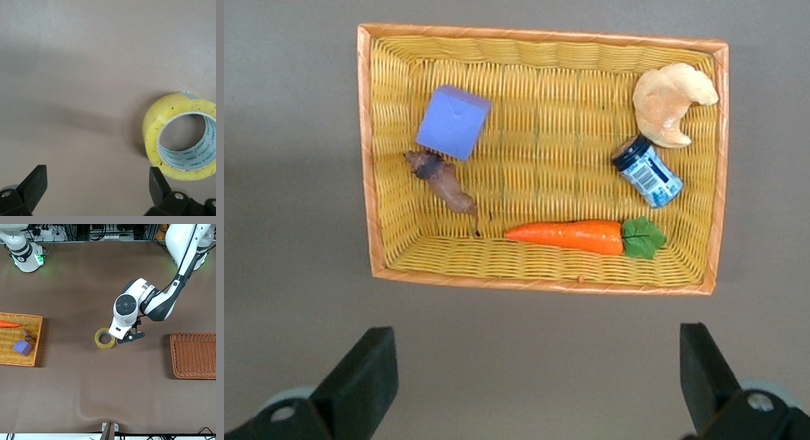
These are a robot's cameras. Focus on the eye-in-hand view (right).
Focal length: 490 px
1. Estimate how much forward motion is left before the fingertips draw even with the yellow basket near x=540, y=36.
14.2 inches
